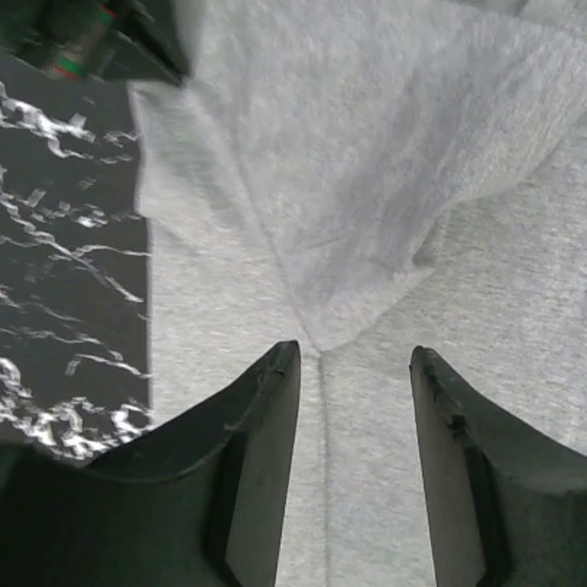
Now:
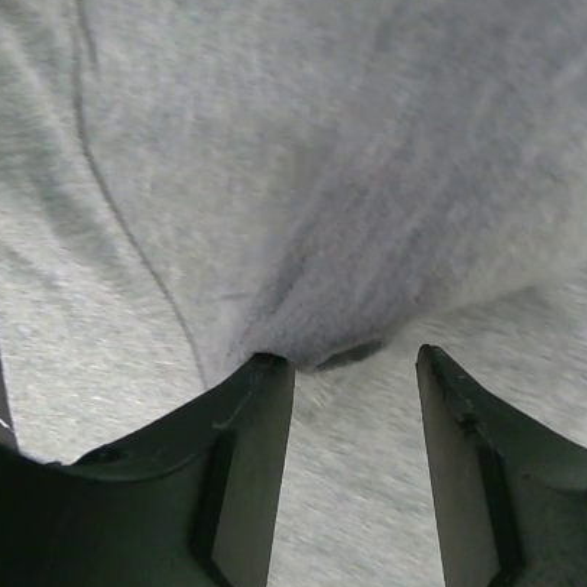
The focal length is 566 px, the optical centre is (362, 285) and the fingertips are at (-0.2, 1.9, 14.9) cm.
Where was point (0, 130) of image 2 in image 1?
[184, 150]
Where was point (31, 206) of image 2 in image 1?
[198, 192]
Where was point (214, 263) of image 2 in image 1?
[303, 226]
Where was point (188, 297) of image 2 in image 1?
[285, 250]
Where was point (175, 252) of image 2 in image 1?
[281, 218]
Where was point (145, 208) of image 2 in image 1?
[267, 190]
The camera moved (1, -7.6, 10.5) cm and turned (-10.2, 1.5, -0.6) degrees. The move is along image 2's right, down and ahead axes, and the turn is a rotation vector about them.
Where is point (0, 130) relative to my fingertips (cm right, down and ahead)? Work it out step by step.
In image 1: (184, 150)
Lens distortion: small
Corrected for the turn = (184, 150) rotated by (10.2, -1.5, 0.6) degrees = (158, 34)
Parallax in x = 158 − 0 = 158 px
Pixels from centre = 158 − 362 = -204 px
Depth = (focal length × move right − pixels from centre × move ahead) ÷ parallax = (566 × 1 − (-204) × 10.5) ÷ 158 = (566 − (-2142)) ÷ 158 = 2708 ÷ 158 = 17.1 cm
Right of the camera = (x − centre x) × depth ÷ focal length = (0 − 362) × 17.1 ÷ 566 = -10.9 cm
Down from the camera = (y − centre y) × depth ÷ focal length = (130 − 285) × 17.1 ÷ 566 = -4.7 cm
From the fingertips = (right, down, depth) − fingertips = (-10.9, -4.7, 17.1) − (-0.2, 1.9, 14.9) = (-10.7, -6.6, 2.2) cm
Between the fingers? no
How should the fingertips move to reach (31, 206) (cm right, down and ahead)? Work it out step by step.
In image 1: (198, 192)
Lens distortion: small
Corrected for the turn = (198, 192) rotated by (10.2, -1.5, 0.6) degrees = (175, 81)
Parallax in x = 175 − 31 = 144 px
Pixels from centre = 175 − 362 = -187 px
Depth = (focal length × move right − pixels from centre × move ahead) ÷ parallax = (566 × 1 − (-187) × 10.5) ÷ 144 = (566 − (-1963.5)) ÷ 144 = 2529.5 ÷ 144 = 17.6 cm
Right of the camera = (x − centre x) × depth ÷ focal length = (31 − 362) × 17.6 ÷ 566 = -10.3 cm
Down from the camera = (y − centre y) × depth ÷ focal length = (206 − 285) × 17.6 ÷ 566 = -2.5 cm
From the fingertips = (right, down, depth) − fingertips = (-10.3, -2.5, 17.6) − (-0.2, 1.9, 14.9) = (-10.1, -4.4, 2.7) cm
Between the fingers? no
